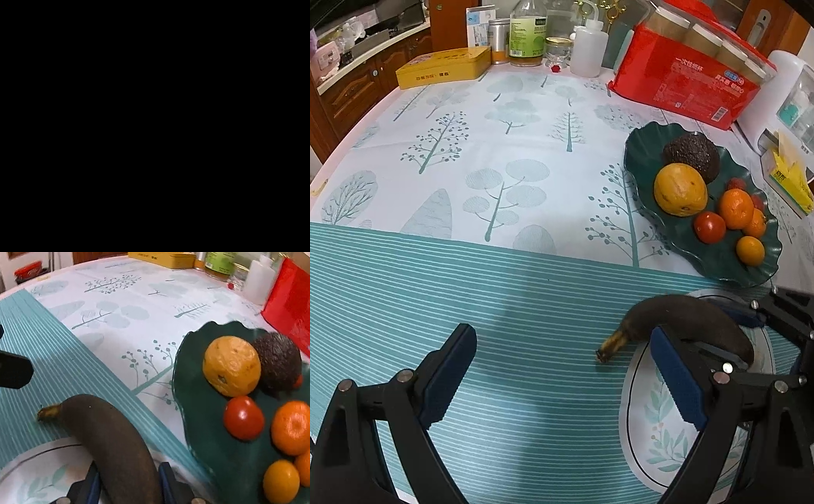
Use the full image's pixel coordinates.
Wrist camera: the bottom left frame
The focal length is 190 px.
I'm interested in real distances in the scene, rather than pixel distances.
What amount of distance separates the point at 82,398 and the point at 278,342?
7.16 inches

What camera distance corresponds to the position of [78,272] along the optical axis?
38.4cm

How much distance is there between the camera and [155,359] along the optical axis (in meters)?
0.195

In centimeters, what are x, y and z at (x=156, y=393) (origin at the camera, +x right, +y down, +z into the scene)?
(0.2, 1.4, 16.6)

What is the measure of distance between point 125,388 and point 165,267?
0.430 m

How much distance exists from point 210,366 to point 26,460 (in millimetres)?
165

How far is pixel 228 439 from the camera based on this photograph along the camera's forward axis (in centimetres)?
14.0

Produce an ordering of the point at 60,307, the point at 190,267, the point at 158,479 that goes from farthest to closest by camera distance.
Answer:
the point at 190,267 → the point at 60,307 → the point at 158,479

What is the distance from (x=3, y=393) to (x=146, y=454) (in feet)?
0.514

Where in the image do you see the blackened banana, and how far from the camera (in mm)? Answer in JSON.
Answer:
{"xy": [123, 452], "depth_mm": 94}

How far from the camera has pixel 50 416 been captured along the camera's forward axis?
128mm

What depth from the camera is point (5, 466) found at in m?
0.101

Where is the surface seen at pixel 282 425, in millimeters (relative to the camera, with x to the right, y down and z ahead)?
(107, 32, 126)

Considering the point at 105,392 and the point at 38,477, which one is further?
the point at 105,392

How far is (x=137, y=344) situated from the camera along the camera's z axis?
20.8 centimetres

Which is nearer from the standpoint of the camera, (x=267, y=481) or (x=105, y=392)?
(x=267, y=481)

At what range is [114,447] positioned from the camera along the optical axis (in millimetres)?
95

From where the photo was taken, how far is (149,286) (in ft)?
1.087
